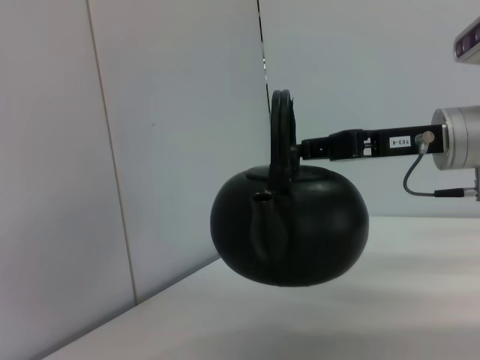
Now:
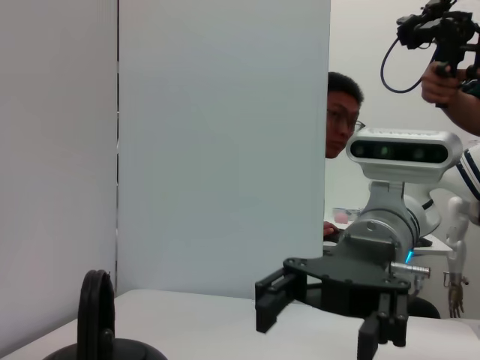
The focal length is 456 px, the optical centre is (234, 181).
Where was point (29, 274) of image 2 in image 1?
[201, 202]
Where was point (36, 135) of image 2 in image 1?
[188, 68]
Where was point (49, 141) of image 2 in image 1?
[201, 73]
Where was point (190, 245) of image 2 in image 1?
[351, 167]
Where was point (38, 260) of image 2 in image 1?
[207, 189]
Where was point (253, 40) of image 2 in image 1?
out of view
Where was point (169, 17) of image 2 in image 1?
out of view
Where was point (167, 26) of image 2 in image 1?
out of view
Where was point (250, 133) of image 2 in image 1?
[410, 31]
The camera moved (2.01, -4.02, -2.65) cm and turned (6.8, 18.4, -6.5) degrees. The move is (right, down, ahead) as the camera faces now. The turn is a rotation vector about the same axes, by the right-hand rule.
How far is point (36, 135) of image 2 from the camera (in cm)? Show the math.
Same point in image 1: (188, 68)
Lens distortion: small
Corrected for the turn = (188, 68) rotated by (-6.8, -18.4, 6.5) degrees = (44, 104)
Parallax in y = 104 - 135 = -31 px
Pixels from centre = 104 - 181 = -77 px
Depth = (focal length * move down - pixels from centre * move ahead) / parallax = (456 * (-4.02) - (-77) * (-2.65)) / (-31) = (-1833.12 - 204.05) / (-31) = -2037.17 / (-31) = 65.7 cm
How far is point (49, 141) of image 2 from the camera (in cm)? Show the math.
Same point in image 1: (201, 73)
Lens distortion: small
Corrected for the turn = (201, 73) rotated by (-6.8, -18.4, 6.5) degrees = (58, 112)
Parallax in y = 112 - 141 = -29 px
Pixels from centre = 112 - 181 = -69 px
Depth = (focal length * move down - pixels from centre * move ahead) / parallax = (456 * (-4.02) - (-69) * (-2.65)) / (-29) = (-1833.12 - 182.85) / (-29) = -2015.97 / (-29) = 69.5 cm
